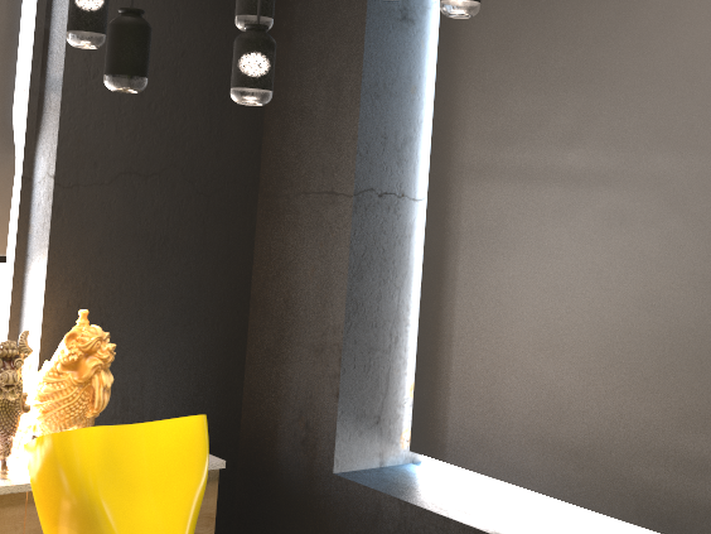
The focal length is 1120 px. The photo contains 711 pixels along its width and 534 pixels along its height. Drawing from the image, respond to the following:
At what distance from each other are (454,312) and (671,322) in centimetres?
107

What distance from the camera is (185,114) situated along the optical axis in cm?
509

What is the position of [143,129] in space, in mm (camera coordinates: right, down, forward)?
(-956, -614, 4941)

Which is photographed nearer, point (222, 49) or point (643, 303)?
point (643, 303)

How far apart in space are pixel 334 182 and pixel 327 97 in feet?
1.30

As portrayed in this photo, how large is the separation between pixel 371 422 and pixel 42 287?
158 cm

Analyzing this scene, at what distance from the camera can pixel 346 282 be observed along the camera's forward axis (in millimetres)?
4956

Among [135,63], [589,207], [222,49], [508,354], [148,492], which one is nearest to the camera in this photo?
[135,63]

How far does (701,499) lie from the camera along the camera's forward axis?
13.8ft

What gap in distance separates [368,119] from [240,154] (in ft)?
2.41

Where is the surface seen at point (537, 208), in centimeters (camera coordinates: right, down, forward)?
(76, -25, 473)

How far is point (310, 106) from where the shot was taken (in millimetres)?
5146

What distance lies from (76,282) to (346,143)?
133cm

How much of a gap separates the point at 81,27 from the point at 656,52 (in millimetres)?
2240

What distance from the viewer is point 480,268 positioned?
495 cm

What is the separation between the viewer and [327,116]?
16.6ft

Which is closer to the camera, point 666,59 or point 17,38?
point 666,59

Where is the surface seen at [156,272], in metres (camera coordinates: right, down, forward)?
(-0.91, 0.02, 5.08)

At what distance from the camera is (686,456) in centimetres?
425

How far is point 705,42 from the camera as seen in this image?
13.7 feet

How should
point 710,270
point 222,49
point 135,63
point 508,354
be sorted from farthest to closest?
point 222,49, point 508,354, point 710,270, point 135,63

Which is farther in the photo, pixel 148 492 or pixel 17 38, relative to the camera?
pixel 17 38

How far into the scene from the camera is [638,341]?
173 inches
